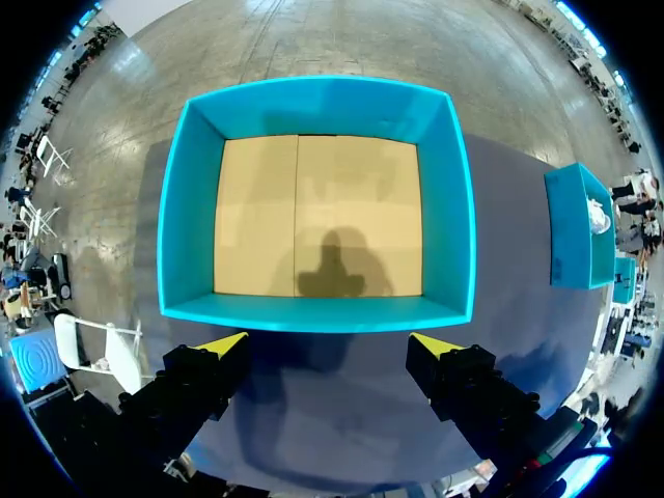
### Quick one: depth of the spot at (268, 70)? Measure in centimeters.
106.1

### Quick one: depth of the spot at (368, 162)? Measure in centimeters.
34.3

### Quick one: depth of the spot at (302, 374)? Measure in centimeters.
34.5

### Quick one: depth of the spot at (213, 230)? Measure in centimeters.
33.8

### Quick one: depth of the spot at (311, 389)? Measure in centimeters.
34.5

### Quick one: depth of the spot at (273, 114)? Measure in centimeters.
28.0

